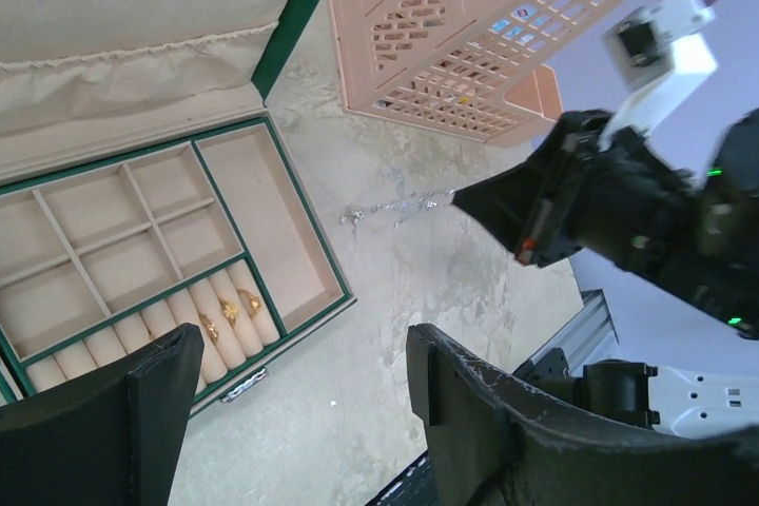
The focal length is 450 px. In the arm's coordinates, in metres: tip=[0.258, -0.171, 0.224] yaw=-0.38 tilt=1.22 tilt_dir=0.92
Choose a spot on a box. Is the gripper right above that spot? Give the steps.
Box: pixel (104, 211)
Going straight down, the gripper lands at: (137, 366)
Error right in the picture ≈ -0.042 m
Error up in the picture ≈ 0.088 m
Picture right, in the arm's axes = (cos(yaw), sin(yaw)) = (cos(-0.38), sin(-0.38)) = (0.929, -0.371)
Picture up, in the arm's axes = (-sin(yaw), cos(yaw)) = (0.371, 0.929)
Move = error right × picture right + error up × picture up = -0.042 × (0.929, -0.371) + 0.088 × (0.371, 0.929) = (-0.006, 0.097) m
Goal = tip + move = (0.258, -0.171) + (-0.006, 0.097) = (0.252, -0.074) m
Distance to move = √((-0.006)² + 0.097²) = 0.097 m
Lined up (within 0.02 m)? 0.097 ≥ 0.02, so no
